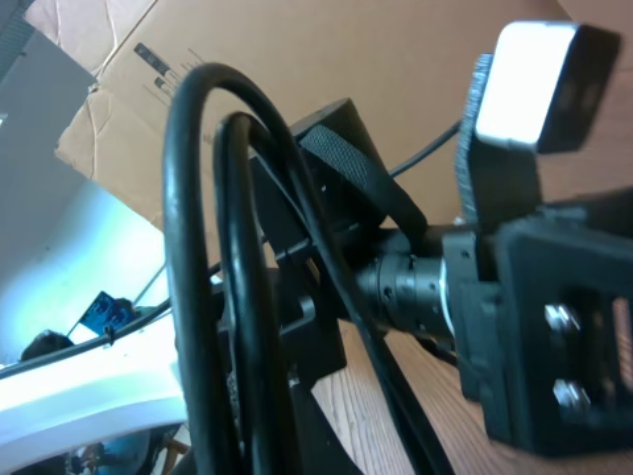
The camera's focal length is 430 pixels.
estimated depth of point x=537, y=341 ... 12 cm
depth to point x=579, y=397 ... 12 cm
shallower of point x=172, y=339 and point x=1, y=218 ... point x=172, y=339
